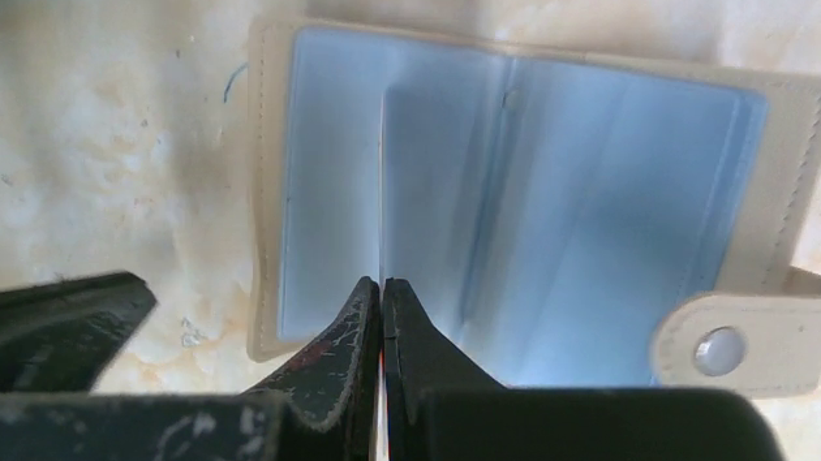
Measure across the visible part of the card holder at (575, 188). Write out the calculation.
True span ≈ 16.1 cm
Opposite edges: (257, 186), (795, 240)
Span in the image = √((795 − 257)² + (240 − 186)²) = 541 px
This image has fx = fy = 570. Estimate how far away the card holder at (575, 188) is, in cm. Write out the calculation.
Distance from the camera = focal length × true span / span in the image = 570 × 16.1 / 541 = 17.0 cm
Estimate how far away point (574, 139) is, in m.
0.166
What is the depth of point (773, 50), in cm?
15.4
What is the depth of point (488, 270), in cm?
18.6
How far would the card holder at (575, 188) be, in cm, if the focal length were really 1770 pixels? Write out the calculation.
Distance from the camera = focal length × true span / span in the image = 1770 × 16.1 / 541 = 52.7 cm
